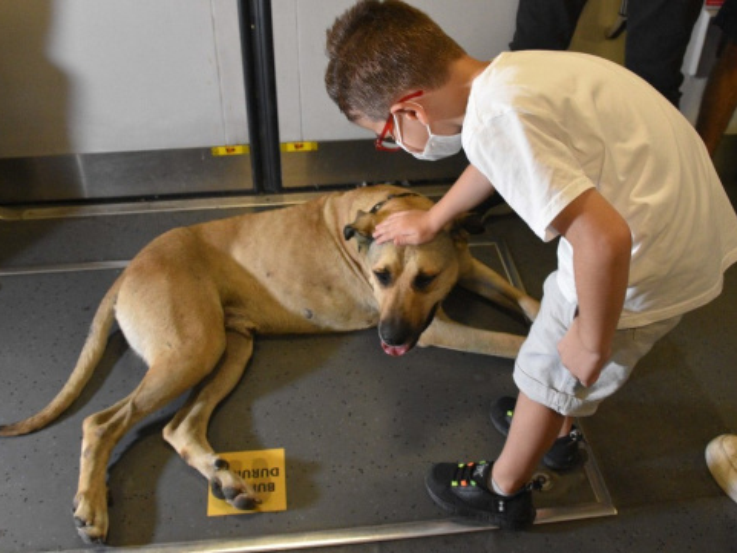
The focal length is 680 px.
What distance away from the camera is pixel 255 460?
231 cm

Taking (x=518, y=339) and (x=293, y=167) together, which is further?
(x=293, y=167)

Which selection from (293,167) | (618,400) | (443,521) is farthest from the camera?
(293,167)

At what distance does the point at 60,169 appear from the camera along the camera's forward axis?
11.6 feet

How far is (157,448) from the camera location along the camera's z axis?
2354mm

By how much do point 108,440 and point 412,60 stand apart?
157 cm

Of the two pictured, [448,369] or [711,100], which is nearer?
[448,369]

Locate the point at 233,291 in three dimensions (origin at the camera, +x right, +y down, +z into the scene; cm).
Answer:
(-53, 6, 266)

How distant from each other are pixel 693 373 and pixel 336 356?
1.41 metres

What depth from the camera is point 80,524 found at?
2.06 meters

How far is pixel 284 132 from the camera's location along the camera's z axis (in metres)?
3.48

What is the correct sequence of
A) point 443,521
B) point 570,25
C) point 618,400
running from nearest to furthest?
point 443,521 < point 618,400 < point 570,25

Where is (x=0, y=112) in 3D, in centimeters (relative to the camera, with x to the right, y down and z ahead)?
(-180, -80, 332)

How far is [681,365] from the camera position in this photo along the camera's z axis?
267 centimetres

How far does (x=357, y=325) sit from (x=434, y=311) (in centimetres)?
40

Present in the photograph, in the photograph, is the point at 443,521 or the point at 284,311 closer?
the point at 443,521

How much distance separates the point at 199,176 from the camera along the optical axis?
364 cm

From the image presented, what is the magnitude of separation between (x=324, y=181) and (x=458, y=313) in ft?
4.01

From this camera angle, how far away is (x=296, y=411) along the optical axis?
250 cm

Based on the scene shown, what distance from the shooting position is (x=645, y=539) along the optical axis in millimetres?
2099

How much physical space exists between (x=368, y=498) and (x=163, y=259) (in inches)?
45.0

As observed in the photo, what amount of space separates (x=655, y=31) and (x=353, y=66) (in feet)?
6.08

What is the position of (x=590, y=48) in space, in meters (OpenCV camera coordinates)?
(1.11, -1.14, 3.37)
